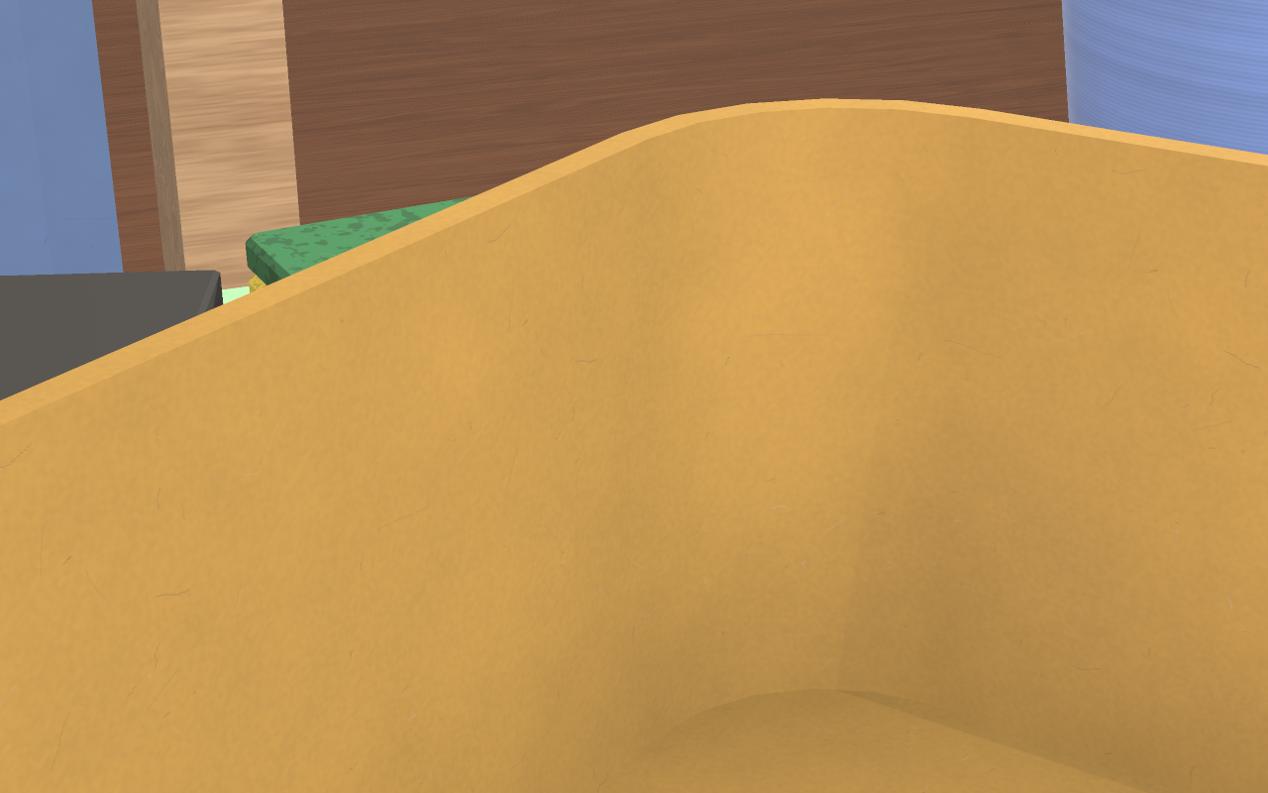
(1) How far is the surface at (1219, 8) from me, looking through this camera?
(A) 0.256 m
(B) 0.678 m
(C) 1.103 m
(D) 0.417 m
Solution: A
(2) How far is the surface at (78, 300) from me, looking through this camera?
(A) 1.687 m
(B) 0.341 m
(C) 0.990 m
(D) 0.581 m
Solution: B
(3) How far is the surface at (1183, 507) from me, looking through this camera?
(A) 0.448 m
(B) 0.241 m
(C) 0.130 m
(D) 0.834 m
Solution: B
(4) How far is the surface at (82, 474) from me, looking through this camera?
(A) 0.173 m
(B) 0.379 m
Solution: A
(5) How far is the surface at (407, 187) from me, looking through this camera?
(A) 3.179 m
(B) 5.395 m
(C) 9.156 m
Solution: A
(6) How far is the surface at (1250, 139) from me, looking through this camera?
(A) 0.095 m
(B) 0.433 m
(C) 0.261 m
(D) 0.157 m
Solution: C
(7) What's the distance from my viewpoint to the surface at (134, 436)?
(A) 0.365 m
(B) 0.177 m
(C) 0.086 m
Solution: B
